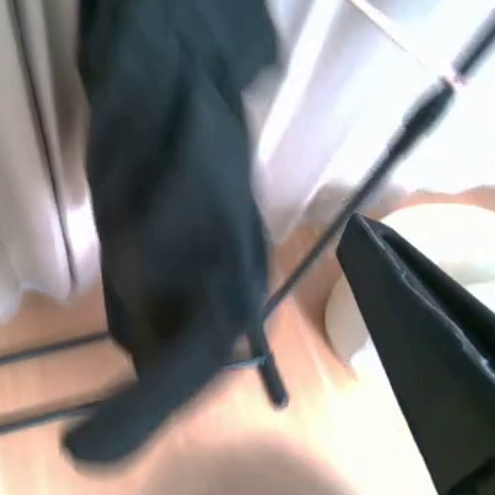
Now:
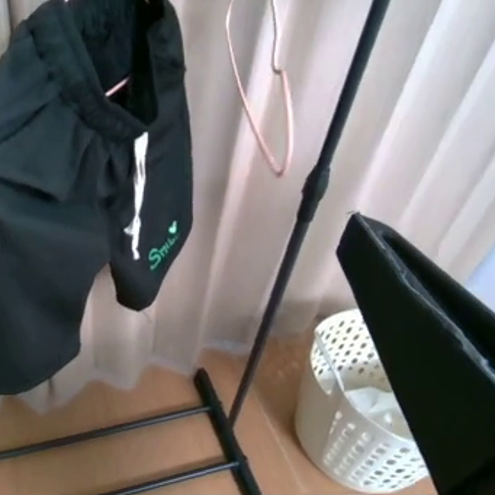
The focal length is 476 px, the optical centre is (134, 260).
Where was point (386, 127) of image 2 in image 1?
out of view
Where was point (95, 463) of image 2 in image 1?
[120, 359]
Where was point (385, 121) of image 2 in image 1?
out of view
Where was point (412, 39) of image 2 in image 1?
out of view
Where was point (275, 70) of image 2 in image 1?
out of view
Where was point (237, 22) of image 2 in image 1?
out of view
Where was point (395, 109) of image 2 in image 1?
out of view
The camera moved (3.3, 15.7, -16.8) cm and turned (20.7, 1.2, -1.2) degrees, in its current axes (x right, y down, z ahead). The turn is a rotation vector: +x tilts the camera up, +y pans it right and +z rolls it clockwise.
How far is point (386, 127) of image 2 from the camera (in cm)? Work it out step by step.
Match in image 1: out of view, so can't triangulate
Estimated depth ≈ 106.6 cm
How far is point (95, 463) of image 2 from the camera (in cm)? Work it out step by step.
Match in image 1: (120, 359)
Lens distortion: small
Without the rotation = (120, 359) rotated by (-20.7, -1.2, 1.2) degrees = (102, 562)
Parallax in y = 562 - 463 = 99 px
Pixels from centre = 562 - 260 = 302 px
Depth = (focal length × move down - pixels from centre × move ahead) / parallax = (476 × 15.7 - 302 × (-16.8)) / 99 = (7473.2 - (-5073.6)) / 99 = 12546.8 / 99 = 126.7 cm
